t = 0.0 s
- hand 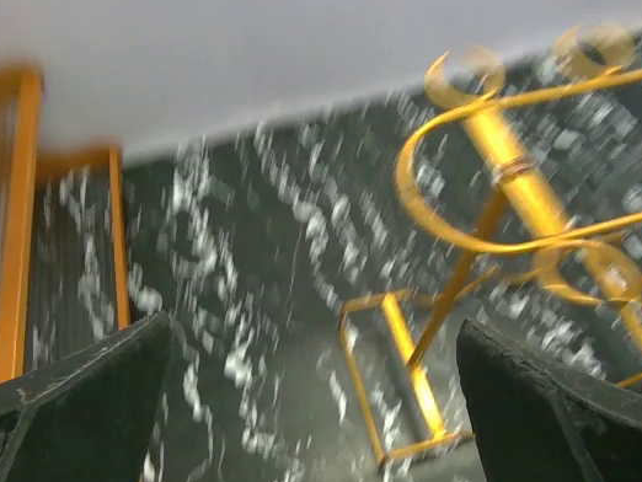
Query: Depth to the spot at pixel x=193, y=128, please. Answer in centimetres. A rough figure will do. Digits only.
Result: 70
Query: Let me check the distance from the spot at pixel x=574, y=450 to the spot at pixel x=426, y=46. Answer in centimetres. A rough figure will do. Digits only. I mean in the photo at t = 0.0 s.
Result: 74
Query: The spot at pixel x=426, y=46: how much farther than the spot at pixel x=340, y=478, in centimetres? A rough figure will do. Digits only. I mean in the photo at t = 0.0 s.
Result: 29
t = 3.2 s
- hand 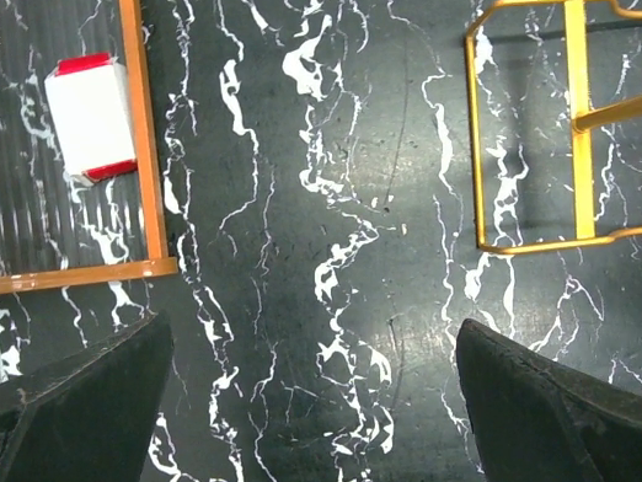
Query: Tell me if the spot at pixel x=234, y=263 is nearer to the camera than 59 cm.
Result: Yes.
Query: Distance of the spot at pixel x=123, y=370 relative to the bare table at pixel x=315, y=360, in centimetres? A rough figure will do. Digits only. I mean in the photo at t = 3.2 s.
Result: 25
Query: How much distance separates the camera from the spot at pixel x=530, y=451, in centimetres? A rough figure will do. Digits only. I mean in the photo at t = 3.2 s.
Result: 9
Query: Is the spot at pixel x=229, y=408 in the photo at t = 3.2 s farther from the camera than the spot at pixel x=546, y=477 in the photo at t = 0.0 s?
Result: Yes.
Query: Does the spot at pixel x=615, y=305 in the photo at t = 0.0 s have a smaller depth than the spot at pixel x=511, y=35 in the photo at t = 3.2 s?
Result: No.
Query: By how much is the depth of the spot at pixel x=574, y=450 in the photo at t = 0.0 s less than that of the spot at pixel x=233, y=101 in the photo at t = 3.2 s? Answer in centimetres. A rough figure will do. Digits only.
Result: 27
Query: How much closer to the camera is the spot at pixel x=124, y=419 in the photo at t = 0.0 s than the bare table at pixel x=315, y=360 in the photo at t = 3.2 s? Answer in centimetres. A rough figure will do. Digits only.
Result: 24
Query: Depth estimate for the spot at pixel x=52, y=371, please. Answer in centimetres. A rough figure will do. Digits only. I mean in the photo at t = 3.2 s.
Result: 9
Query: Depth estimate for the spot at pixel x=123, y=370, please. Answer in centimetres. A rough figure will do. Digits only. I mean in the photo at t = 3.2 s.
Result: 11
